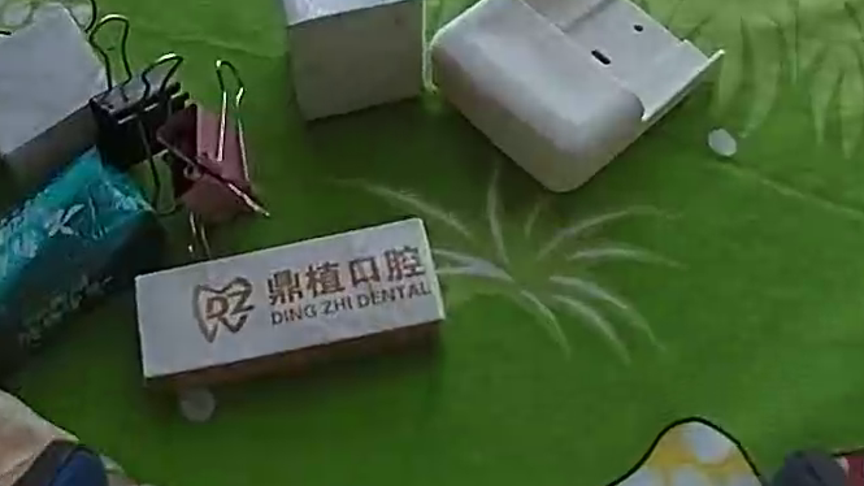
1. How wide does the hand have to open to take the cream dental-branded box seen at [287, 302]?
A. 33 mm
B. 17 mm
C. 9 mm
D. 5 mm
A
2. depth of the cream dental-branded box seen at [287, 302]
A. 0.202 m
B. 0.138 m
A
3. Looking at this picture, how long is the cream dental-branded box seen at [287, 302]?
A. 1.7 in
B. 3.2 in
B
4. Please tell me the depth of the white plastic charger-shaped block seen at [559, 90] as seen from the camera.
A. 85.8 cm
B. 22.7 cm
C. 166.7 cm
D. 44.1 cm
B
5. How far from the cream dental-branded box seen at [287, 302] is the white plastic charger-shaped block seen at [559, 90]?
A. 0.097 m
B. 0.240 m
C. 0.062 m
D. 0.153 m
A
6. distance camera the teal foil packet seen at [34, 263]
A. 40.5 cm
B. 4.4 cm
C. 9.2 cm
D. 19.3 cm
D
